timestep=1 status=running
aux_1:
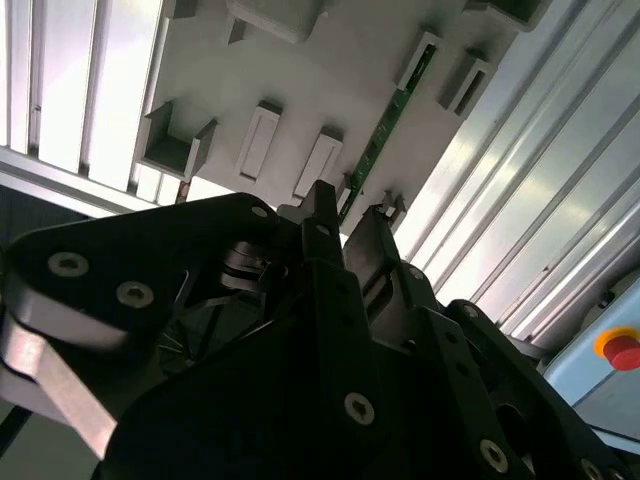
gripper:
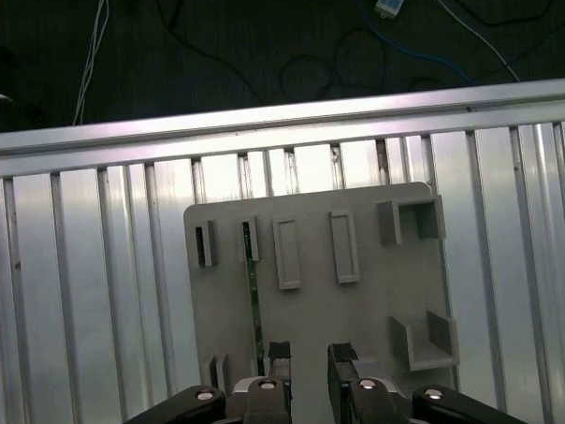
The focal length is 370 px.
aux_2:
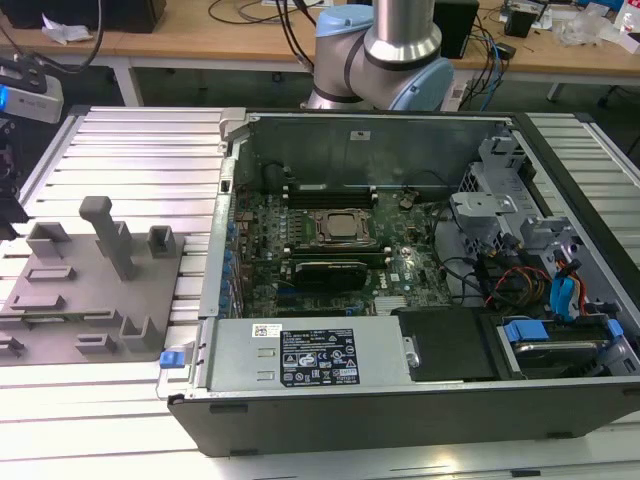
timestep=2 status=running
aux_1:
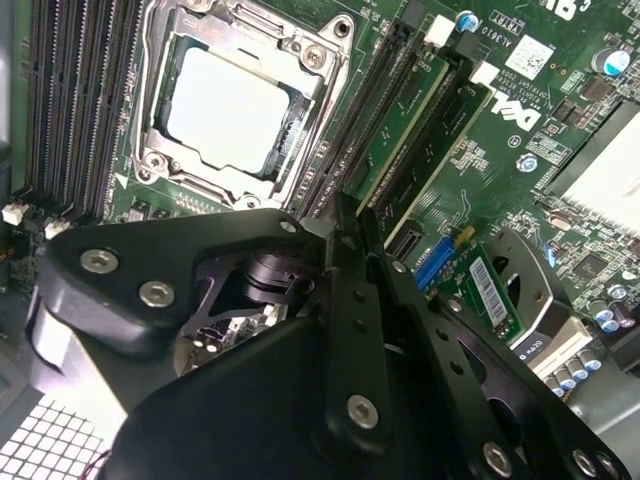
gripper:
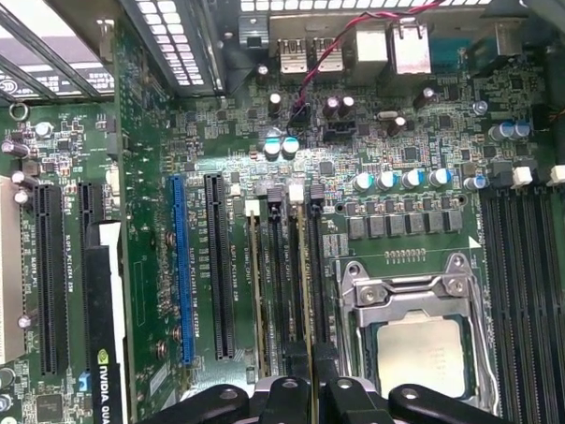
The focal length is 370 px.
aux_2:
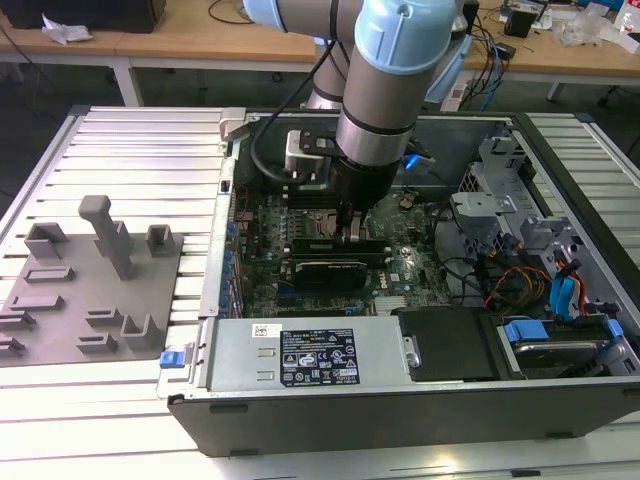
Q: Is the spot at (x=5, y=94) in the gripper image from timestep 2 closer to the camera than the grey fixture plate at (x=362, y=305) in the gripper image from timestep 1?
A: Yes.
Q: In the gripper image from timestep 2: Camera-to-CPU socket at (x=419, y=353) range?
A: 18.1 centimeters.
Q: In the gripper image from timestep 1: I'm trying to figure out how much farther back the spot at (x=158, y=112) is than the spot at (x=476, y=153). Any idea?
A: 84.1 centimeters.
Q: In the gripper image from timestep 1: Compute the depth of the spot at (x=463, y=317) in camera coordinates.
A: 31.2 centimeters.
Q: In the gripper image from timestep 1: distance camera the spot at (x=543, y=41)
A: 119.5 centimeters.
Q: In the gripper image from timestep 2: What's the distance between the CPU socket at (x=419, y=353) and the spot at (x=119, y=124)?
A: 16.8 centimeters.
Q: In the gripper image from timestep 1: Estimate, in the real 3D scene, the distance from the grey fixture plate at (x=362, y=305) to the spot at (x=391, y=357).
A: 4.9 centimeters.
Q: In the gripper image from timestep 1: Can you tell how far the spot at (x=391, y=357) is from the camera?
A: 30.2 centimeters.
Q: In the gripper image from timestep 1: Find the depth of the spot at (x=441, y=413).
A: 10.1 centimeters.
